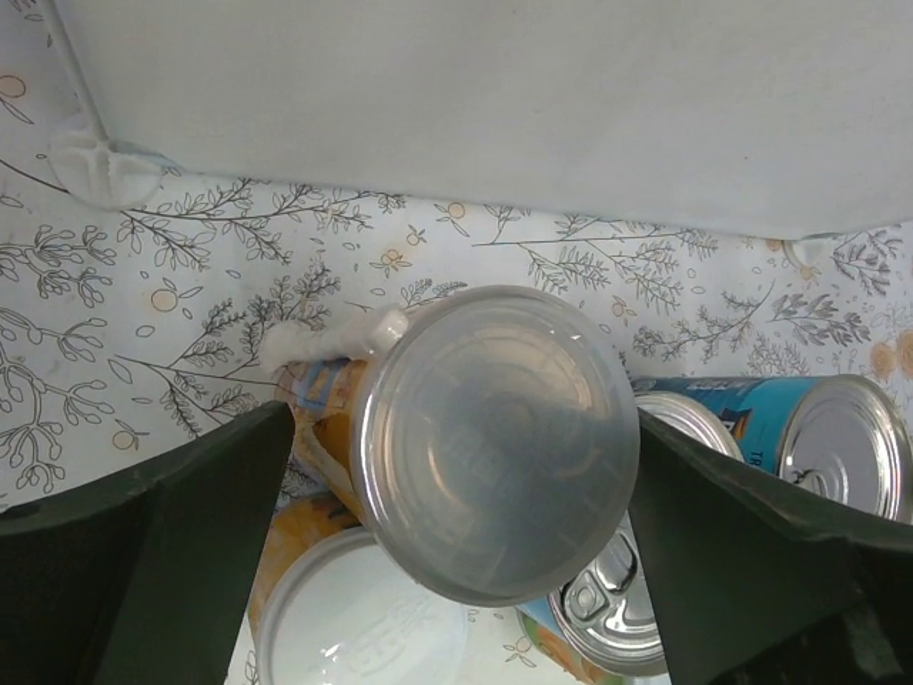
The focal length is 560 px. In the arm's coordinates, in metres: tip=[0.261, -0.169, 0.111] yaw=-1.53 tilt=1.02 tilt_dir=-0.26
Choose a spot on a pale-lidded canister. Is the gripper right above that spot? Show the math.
Pale-lidded canister: pixel (492, 443)
Going straight down, the gripper lands at: (445, 419)
Gap right in the image ≈ -0.005 m, ignoring height (the point only appears right of the landing spot because of the viewpoint)
Gap up in the image ≈ -0.004 m
Image right, in the arm's axes = (cos(yaw), sin(yaw)) = (cos(-1.53), sin(-1.53)) = (0.041, -0.999)
Image up, in the arm's axes = (-sin(yaw), cos(yaw)) = (0.999, 0.041)
Move = gap right * image right + gap up * image up = -0.005 * (0.041, -0.999) + (-0.004) * (0.999, 0.041) = (-0.004, 0.005) m
Target = tip + move = (0.261, -0.169) + (-0.004, 0.005) = (0.257, -0.164) m
Distance to move = sqrt((-0.004)^2 + 0.005^2) = 0.006 m
Lined up (within 0.02 m)? 0.006 < 0.02, so yes
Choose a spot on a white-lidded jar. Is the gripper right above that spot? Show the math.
White-lidded jar: pixel (357, 635)
Going straight down, the gripper lands at: (445, 419)
Gap right in the image ≈ -0.015 m
Gap up in the image ≈ -0.065 m
Image right, in the arm's axes = (cos(yaw), sin(yaw)) = (cos(-1.53), sin(-1.53)) = (0.041, -0.999)
Image up, in the arm's axes = (-sin(yaw), cos(yaw)) = (0.999, 0.041)
Move = gap right * image right + gap up * image up = -0.015 * (0.041, -0.999) + (-0.065) * (0.999, 0.041) = (-0.066, 0.012) m
Target = tip + move = (0.261, -0.169) + (-0.066, 0.012) = (0.195, -0.157) m
Distance to move = sqrt((-0.066)^2 + 0.012^2) = 0.067 m
Lined up (within 0.02 m)? 0.067 >= 0.02, so no
